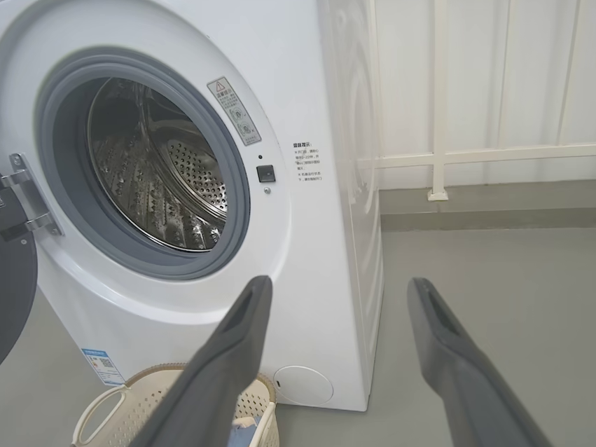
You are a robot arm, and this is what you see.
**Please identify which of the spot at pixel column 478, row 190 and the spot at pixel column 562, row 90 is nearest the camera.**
the spot at pixel column 562, row 90

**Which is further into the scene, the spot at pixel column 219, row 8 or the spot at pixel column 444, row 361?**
the spot at pixel column 219, row 8

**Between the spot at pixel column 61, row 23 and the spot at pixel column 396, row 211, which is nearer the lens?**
the spot at pixel column 61, row 23

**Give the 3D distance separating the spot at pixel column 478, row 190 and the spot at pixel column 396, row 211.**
0.351 m

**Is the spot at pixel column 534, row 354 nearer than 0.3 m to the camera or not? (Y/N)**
N

